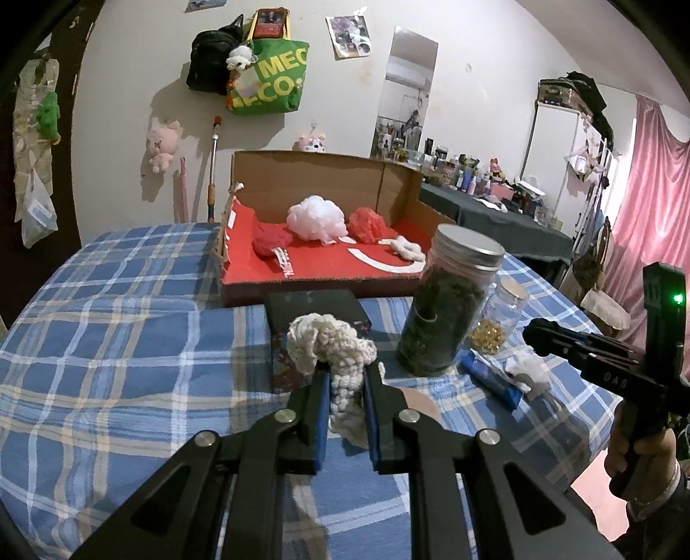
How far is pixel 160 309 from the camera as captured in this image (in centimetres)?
22.9

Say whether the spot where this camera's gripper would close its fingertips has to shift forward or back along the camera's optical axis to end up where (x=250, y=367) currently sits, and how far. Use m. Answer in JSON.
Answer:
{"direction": "forward", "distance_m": 0.070}

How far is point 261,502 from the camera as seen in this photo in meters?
0.04

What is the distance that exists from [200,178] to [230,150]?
20.3cm

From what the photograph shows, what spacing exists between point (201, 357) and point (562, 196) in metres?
2.16

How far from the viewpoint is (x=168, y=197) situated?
1.07 metres

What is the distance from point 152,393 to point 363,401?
0.17 m

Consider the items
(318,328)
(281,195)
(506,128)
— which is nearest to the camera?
(318,328)

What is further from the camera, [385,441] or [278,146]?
[278,146]

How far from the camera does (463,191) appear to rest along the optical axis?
1.37m

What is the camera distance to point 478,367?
0.23 meters

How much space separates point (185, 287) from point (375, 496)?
11.18 inches

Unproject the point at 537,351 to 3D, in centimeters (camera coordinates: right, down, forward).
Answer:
(17.5, 4.8, 19.1)

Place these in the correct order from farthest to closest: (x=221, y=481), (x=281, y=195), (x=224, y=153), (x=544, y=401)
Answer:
(x=224, y=153)
(x=281, y=195)
(x=544, y=401)
(x=221, y=481)

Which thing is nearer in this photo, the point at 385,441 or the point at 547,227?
the point at 385,441

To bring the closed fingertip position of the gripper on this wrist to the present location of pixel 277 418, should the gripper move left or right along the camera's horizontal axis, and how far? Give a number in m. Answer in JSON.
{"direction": "left", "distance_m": 0.020}

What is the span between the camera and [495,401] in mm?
208

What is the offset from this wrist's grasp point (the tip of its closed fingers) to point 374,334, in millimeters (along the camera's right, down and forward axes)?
(29, 0, 133)

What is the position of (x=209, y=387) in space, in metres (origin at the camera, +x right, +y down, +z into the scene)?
(-0.104, 0.068, 0.175)

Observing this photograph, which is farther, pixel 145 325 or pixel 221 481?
pixel 145 325

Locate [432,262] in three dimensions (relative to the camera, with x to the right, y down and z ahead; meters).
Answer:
(0.065, -0.028, 0.190)

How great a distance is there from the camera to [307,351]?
0.379ft

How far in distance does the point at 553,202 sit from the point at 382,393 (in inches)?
82.25

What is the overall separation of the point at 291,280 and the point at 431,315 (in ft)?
0.43

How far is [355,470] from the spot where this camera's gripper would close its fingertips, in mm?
79

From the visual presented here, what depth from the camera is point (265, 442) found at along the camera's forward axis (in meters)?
0.06

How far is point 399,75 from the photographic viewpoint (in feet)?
9.08
